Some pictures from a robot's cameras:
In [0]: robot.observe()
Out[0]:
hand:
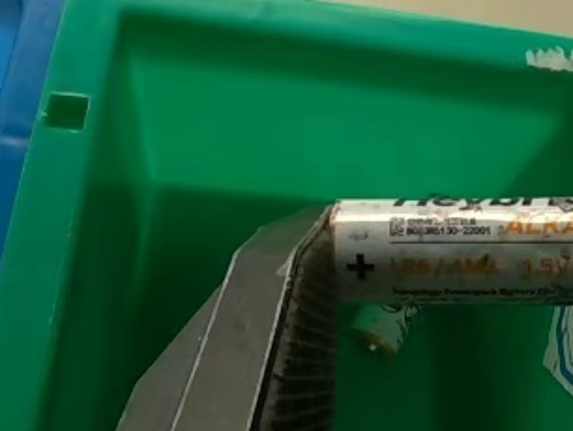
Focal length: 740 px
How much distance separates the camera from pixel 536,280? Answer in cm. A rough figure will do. 9
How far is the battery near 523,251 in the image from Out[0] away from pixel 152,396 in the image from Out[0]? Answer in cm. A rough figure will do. 5
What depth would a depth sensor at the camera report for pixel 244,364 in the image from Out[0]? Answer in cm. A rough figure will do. 7
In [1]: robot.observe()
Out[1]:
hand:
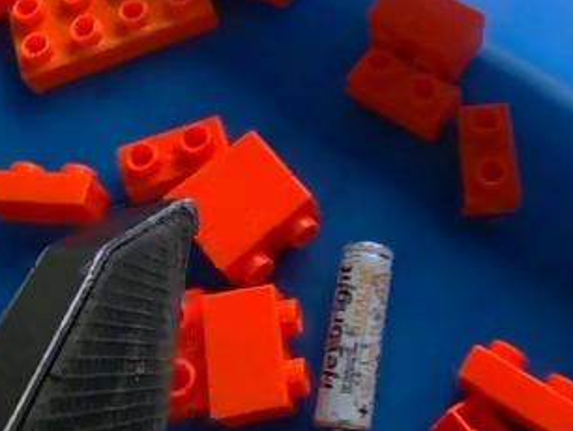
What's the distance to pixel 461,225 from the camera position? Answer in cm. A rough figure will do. 19
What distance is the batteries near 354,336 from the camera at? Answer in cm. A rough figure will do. 18
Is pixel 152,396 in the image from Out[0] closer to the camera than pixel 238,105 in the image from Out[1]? Yes.
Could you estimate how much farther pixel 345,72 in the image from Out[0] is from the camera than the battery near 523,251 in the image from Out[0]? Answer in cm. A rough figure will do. 6
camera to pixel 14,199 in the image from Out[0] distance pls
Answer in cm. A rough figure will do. 14
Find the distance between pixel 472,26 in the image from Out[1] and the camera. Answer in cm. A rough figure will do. 20
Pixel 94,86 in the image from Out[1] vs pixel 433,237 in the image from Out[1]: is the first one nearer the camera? No.
